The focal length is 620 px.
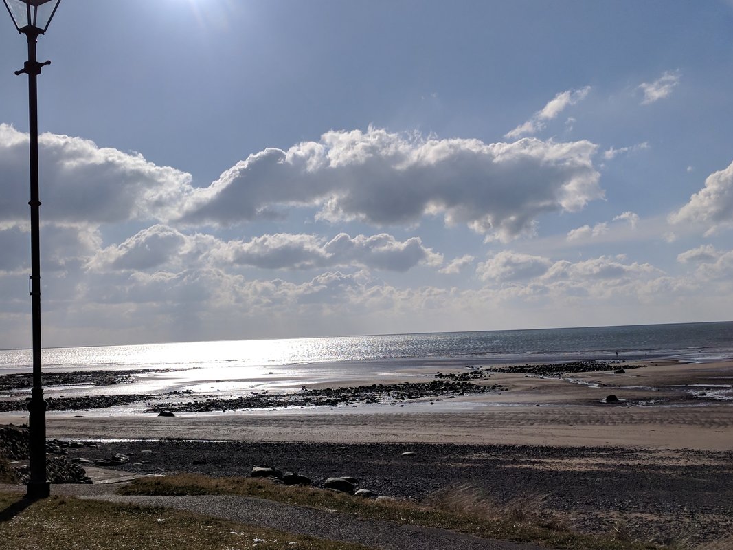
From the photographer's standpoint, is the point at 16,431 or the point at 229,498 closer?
the point at 229,498

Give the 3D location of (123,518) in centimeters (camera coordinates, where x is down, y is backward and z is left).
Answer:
(391, -989, 391)

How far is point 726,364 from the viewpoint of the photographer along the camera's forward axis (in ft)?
234

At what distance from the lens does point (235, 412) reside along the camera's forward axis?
42.5 m

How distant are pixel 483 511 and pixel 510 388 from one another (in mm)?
41804

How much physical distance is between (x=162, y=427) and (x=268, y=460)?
1450 centimetres

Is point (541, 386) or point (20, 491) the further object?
point (541, 386)

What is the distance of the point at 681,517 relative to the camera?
1389cm

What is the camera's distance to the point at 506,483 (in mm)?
17921

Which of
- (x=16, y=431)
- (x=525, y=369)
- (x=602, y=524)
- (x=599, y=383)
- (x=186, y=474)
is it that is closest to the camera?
(x=602, y=524)

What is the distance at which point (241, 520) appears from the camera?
34.2 ft

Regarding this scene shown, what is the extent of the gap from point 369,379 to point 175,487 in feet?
194

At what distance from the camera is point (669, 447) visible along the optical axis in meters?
24.1

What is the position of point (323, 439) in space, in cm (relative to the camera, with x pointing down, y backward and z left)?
(767, -2878, 202)

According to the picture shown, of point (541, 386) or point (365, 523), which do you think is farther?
point (541, 386)

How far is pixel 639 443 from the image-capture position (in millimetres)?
25230

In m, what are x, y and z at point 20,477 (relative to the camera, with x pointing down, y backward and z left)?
(5.35, -16.22, 9.15)

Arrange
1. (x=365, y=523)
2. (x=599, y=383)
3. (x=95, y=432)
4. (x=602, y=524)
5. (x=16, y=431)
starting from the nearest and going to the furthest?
(x=365, y=523), (x=602, y=524), (x=16, y=431), (x=95, y=432), (x=599, y=383)

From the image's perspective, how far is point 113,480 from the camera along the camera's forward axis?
691 inches

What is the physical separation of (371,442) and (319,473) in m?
7.42

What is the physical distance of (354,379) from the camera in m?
73.8

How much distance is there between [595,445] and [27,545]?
2181cm

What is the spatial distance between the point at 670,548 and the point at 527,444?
48.8 ft
